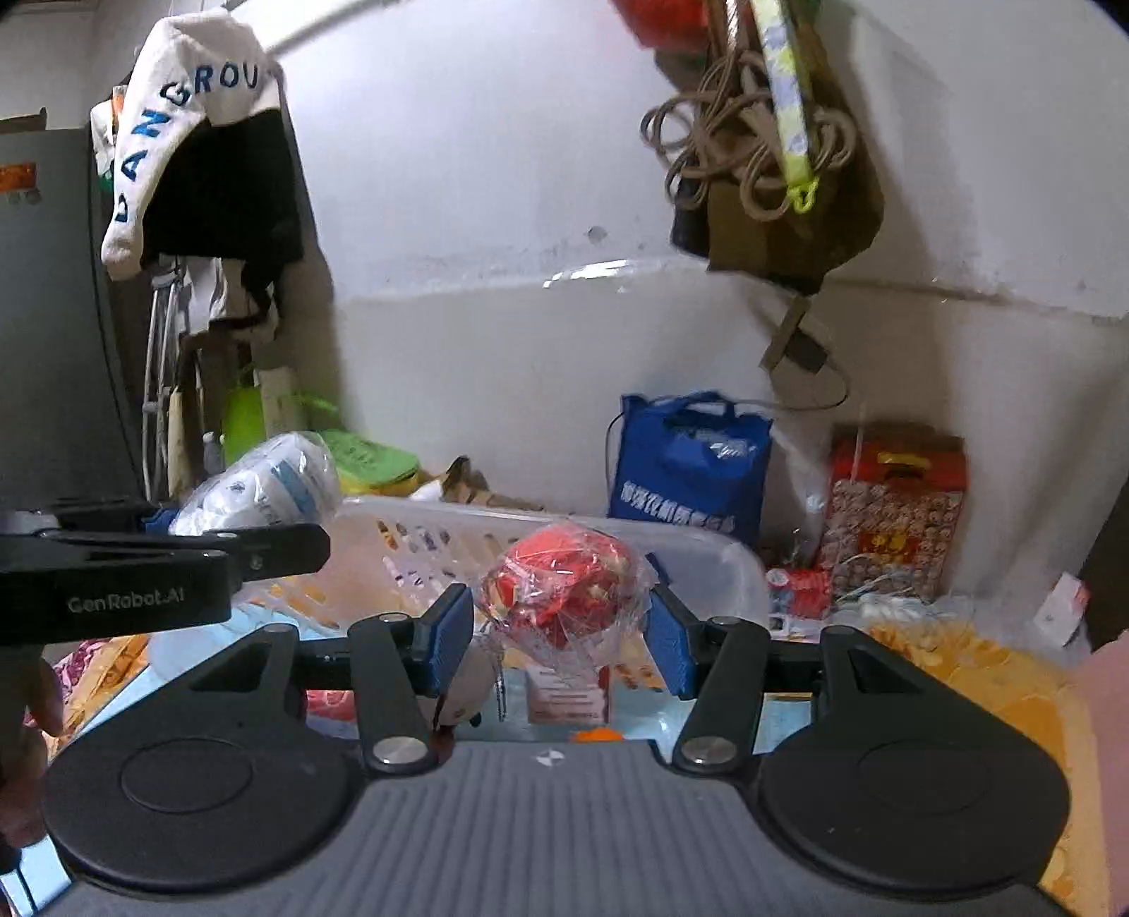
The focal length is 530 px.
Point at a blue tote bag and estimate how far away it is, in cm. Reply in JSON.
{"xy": [689, 466], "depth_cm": 77.5}
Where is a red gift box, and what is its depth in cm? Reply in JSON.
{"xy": [893, 508], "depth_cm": 77.7}
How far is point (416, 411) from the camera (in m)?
1.11
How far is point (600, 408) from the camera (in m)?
0.97
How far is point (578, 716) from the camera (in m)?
0.28
